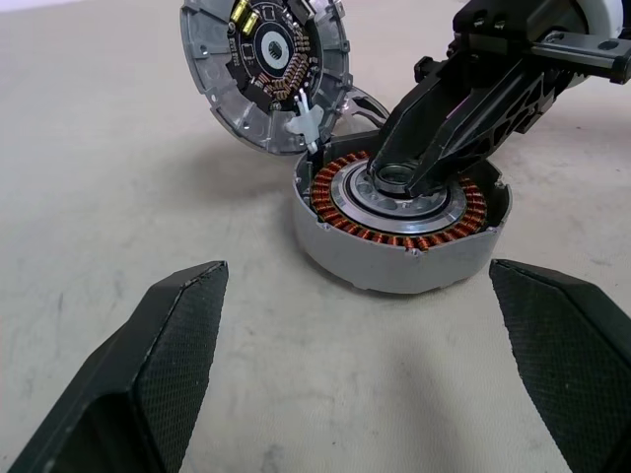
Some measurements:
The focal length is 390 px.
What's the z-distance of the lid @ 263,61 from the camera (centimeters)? 16.2
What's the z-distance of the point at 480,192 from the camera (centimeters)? 17.3
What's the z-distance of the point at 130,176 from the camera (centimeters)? 20.9
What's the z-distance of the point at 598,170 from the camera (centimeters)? 21.7
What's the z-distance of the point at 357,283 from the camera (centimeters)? 15.3
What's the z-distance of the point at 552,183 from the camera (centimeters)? 20.8
